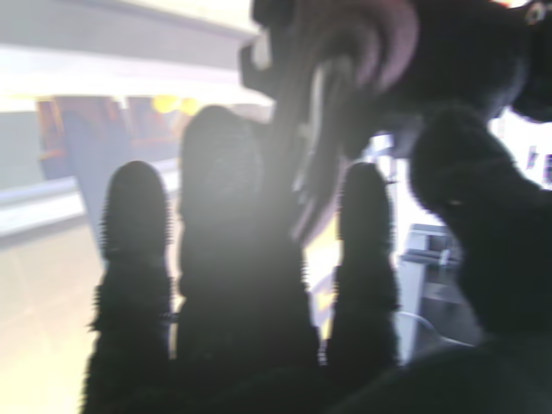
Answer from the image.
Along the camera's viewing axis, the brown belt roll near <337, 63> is 10.1 cm out.
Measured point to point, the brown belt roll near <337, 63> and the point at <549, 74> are 13.2 cm apart.
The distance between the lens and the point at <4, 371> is 32.6 cm.
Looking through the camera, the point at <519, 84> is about 15.9 cm away.
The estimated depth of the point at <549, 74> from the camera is 15.8 cm.
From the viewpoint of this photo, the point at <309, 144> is 10.2 cm away.
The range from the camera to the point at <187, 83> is 53.6 cm.
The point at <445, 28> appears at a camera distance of 14.4 cm.
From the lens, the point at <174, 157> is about 50.9 cm away.
